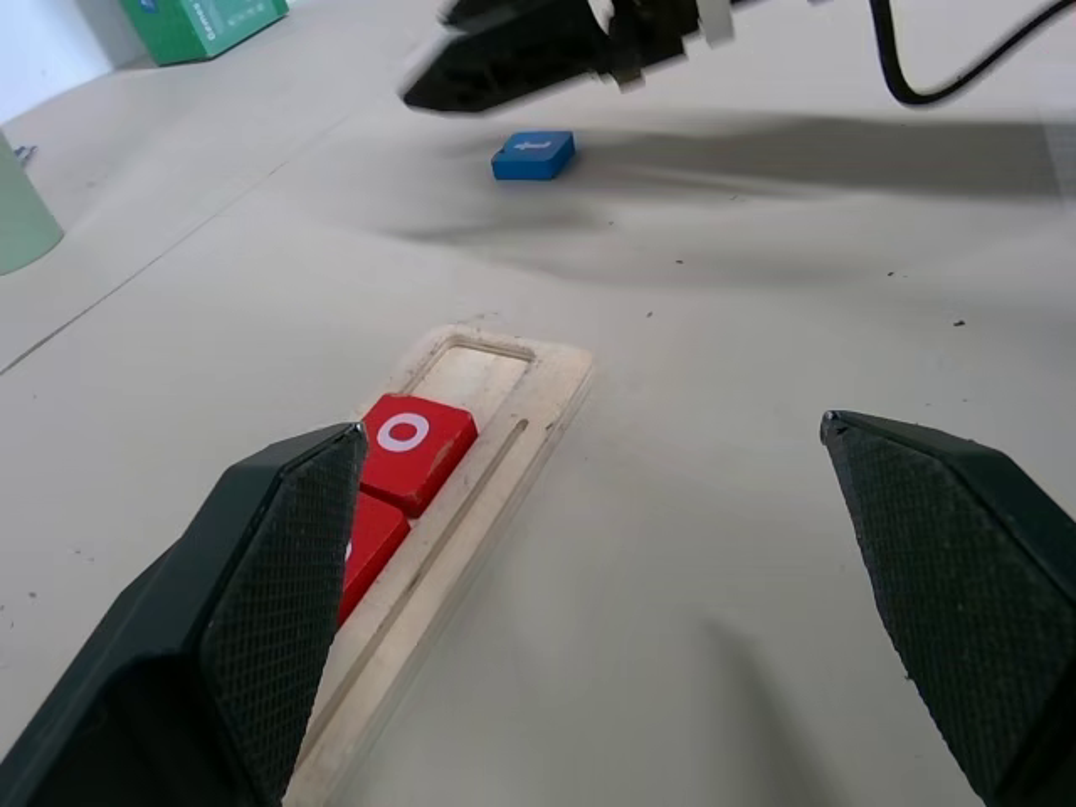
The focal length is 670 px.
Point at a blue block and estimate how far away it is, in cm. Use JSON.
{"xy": [532, 155], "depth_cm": 28.1}
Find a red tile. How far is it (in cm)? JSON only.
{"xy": [421, 437], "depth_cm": 17.1}
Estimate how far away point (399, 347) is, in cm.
22.4
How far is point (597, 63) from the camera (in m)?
0.24
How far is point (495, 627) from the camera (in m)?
0.14
